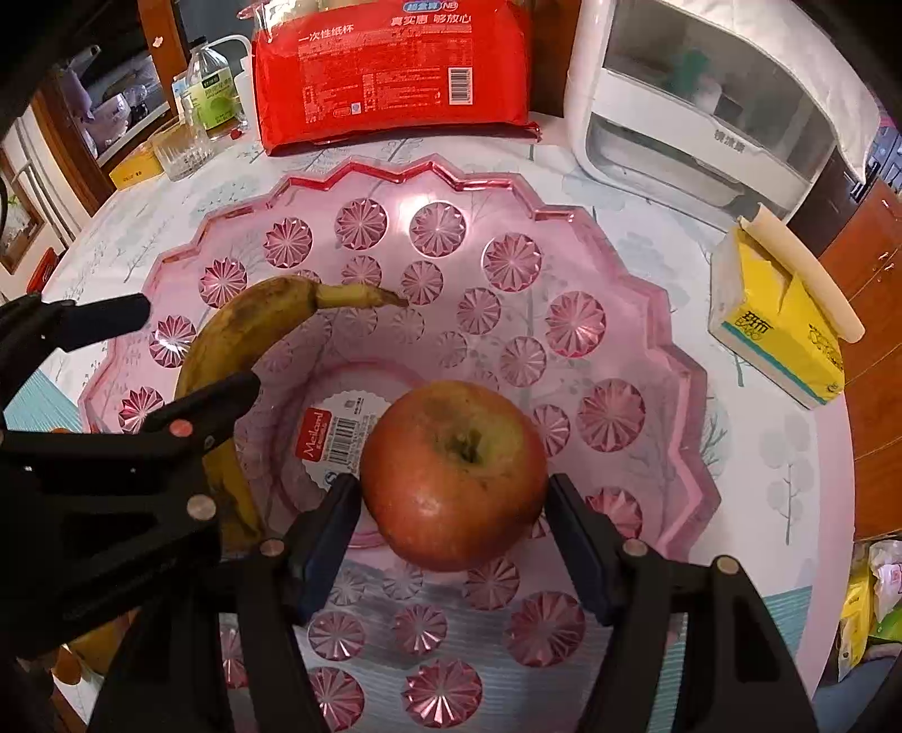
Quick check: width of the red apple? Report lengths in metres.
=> 0.054m
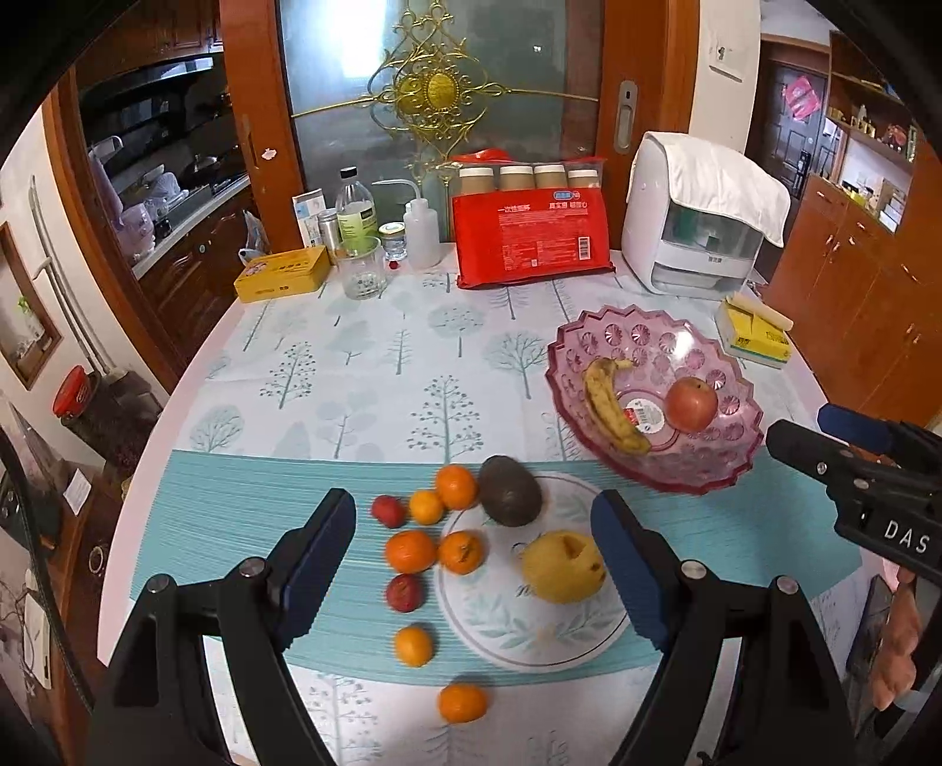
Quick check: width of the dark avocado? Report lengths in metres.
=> 0.070m
